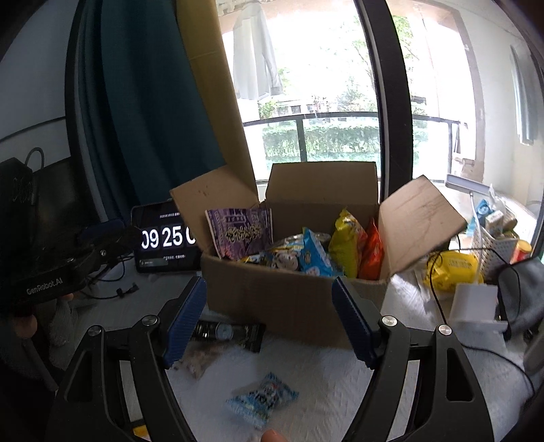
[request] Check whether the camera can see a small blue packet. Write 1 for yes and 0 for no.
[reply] 1
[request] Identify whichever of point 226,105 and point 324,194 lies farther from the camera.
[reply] point 324,194
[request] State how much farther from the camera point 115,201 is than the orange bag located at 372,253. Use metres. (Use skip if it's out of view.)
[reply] 0.199
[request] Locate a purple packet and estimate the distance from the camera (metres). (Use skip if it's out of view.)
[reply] 241,234, 0.399 metres
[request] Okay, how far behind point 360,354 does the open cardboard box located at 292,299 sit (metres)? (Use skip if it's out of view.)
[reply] 0.185
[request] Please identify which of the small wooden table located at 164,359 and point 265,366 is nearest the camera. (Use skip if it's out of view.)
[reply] skip
